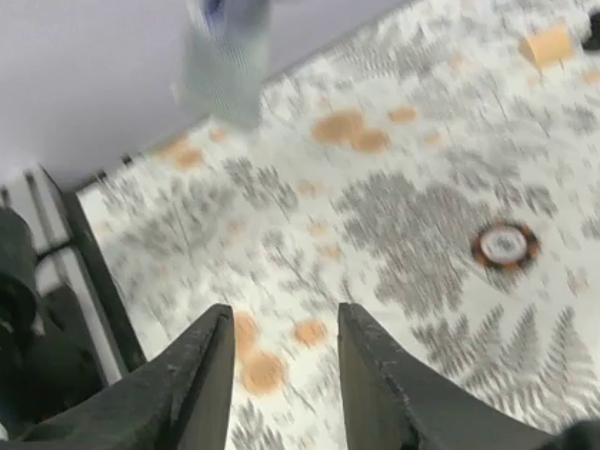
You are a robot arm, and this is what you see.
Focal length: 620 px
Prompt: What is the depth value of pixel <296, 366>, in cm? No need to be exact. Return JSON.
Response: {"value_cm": 37}

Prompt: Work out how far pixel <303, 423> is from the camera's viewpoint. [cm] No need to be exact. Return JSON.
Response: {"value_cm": 34}

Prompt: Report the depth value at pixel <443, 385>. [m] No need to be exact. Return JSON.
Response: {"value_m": 0.10}

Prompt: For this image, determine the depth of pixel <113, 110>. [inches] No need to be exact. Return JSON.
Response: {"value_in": 26}

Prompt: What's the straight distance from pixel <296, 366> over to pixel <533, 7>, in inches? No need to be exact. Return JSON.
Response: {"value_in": 16}

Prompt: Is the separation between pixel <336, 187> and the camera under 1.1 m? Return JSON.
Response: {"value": true}

